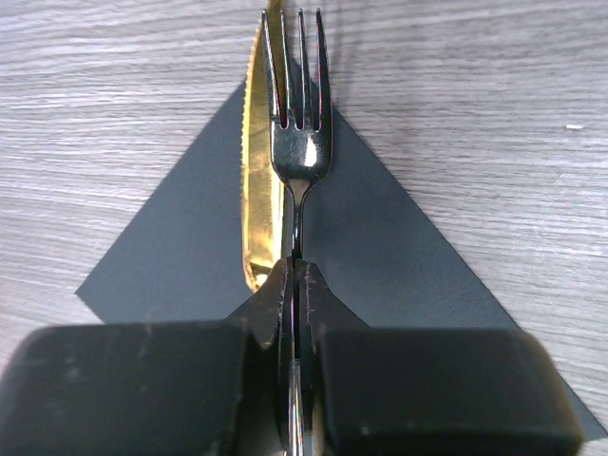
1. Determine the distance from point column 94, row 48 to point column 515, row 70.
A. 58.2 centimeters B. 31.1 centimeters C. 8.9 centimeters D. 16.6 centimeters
D
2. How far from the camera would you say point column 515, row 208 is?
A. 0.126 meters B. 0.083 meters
A
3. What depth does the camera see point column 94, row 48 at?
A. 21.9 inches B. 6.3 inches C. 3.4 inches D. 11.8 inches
B
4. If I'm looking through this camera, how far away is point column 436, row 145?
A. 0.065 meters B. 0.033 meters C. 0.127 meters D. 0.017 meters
C
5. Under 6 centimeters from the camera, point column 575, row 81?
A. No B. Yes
A
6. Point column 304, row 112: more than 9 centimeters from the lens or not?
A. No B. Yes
B
